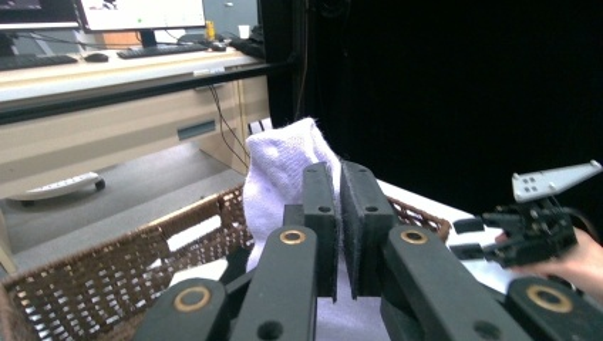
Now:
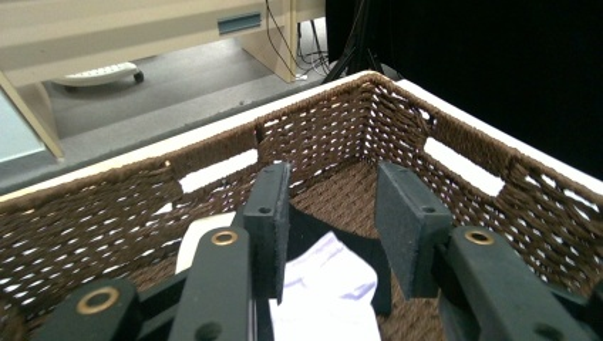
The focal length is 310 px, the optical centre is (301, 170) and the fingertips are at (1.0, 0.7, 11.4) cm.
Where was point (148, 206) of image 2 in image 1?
[144, 261]
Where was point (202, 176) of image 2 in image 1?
[182, 238]
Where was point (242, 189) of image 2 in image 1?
[211, 246]
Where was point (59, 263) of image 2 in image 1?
[79, 310]
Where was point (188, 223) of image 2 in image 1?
[172, 275]
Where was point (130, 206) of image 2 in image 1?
[133, 262]
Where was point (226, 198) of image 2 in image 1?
[200, 254]
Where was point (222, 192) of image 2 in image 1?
[197, 249]
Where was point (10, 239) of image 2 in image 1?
[52, 289]
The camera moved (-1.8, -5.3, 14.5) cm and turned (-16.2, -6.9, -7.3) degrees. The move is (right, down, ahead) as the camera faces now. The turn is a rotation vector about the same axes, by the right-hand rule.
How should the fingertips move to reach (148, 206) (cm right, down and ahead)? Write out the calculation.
In image 1: (144, 261)
Lens distortion: small
With the camera's turn undone = (144, 261) rotated by (16.2, 6.9, 7.3) degrees = (189, 152)
Parallax in y = 152 − 206 = -54 px
Pixels from centre = 152 − 170 = -18 px
Depth = (focal length × move down − pixels from centre × move ahead) ÷ parallax = (310 × (-5.3) − (-18) × 14.5) ÷ (-54) = (-1643 − (-261)) ÷ (-54) = -1382 ÷ (-54) = 25.6 cm
Right of the camera ≈ -12.8 cm
Down from the camera ≈ 3.0 cm
From the fingertips = (right, down, depth) − fingertips = (-12.8, 3.0, 25.6) − (1.0, 0.7, 11.4) = (-13.8, 2.3, 14.2) cm
Would the fingertips close on that exact spot? no
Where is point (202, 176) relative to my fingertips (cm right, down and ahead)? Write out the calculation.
In image 1: (182, 238)
Lens distortion: small
With the camera's turn undone = (182, 238) rotated by (16.2, 6.9, 7.3) degrees = (223, 136)
Parallax in y = 136 − 176 = -40 px
Pixels from centre = 136 − 170 = -34 px
Depth = (focal length × move down − pixels from centre × move ahead) ÷ parallax = (310 × (-5.3) − (-34) × 14.5) ÷ (-40) = (-1643 − (-493)) ÷ (-40) = -1150 ÷ (-40) = 28.8 cm
Right of the camera = (x − centre x) × depth ÷ focal length = (202 − 301) × 28.8 ÷ 310 = -9.2 cm
Down from the camera = (y − centre y) × depth ÷ focal length = (176 − 170) × 28.8 ÷ 310 = 0.6 cm
From the fingertips = (right, down, depth) − fingertips = (-9.2, 0.6, 28.8) − (1.0, 0.7, 11.4) = (-10.2, -0.1, 17.4) cm
Would the fingertips close on that exact spot? no
